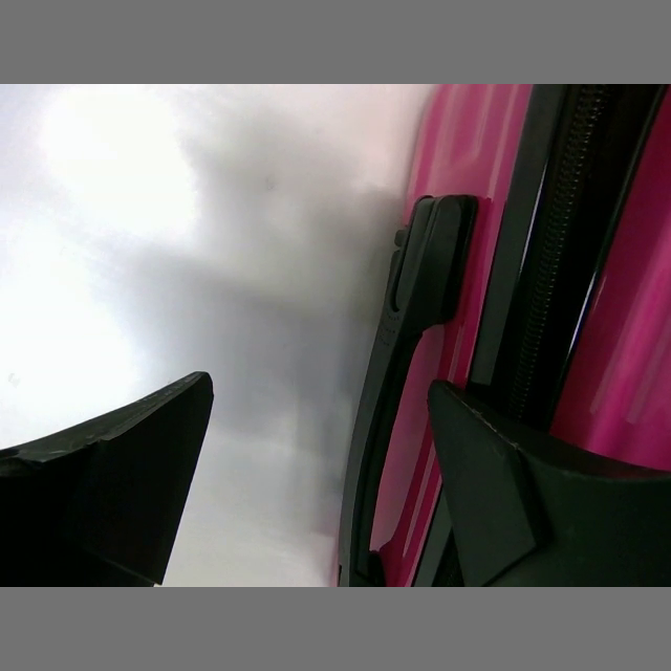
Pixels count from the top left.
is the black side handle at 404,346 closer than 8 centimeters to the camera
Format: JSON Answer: {"result": false}
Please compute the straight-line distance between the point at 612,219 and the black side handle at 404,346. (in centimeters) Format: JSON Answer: {"result_cm": 6.7}
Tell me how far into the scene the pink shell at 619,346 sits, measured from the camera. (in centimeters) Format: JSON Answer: {"result_cm": 10.1}
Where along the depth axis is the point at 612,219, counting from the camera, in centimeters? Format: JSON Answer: {"result_cm": 10.1}
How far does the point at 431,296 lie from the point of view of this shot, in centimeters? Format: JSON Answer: {"result_cm": 12.9}
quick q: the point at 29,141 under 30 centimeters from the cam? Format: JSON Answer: {"result": true}
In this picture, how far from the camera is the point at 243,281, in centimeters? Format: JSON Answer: {"result_cm": 20.6}
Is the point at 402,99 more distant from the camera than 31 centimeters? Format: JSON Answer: {"result": false}
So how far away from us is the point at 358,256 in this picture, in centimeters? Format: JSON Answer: {"result_cm": 21.5}
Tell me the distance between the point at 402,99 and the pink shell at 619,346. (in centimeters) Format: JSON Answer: {"result_cm": 15.4}
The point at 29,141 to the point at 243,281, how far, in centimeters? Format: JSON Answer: {"result_cm": 10.3}
